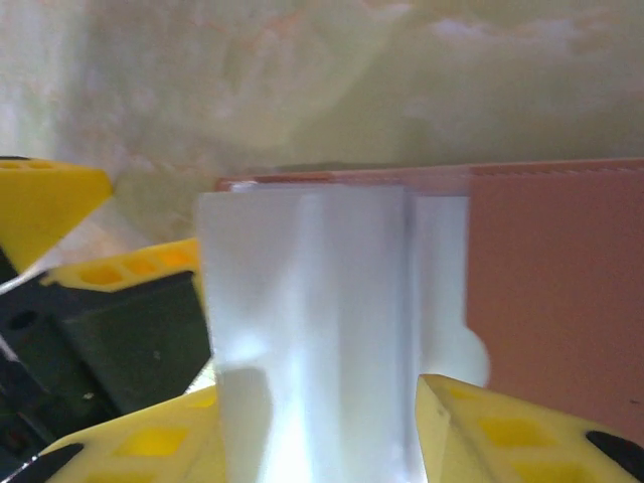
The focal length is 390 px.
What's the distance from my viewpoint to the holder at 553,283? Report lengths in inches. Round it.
4 inches

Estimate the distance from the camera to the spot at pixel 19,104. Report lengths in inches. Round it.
10 inches

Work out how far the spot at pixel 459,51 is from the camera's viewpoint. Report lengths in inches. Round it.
4 inches

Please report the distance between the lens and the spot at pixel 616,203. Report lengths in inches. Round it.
3 inches

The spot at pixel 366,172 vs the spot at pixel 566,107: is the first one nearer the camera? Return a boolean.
False

